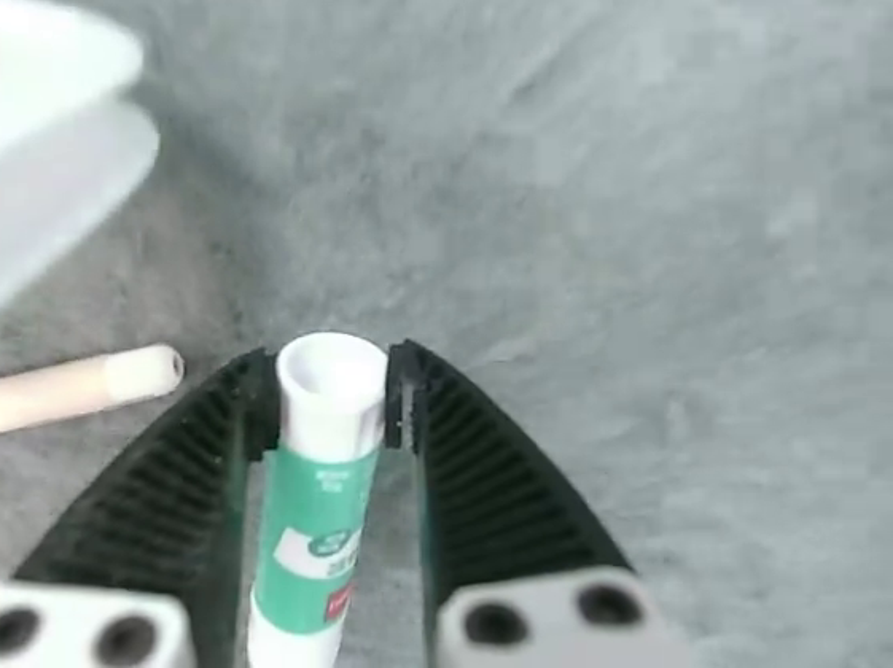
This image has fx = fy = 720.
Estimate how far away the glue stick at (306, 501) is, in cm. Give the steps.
Physical size ≈ 2.0 cm
Edge pixels: (262, 496), (366, 510)
Apparent size = √((366 - 262)² + (510 - 496)²) = 105 px
Distance from the camera = focal length · physical size / apparent size = 720 · 2.0 / 105 = 13.7 cm
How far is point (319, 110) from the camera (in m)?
0.147
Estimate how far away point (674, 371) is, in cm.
16.2
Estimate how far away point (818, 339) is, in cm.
15.9
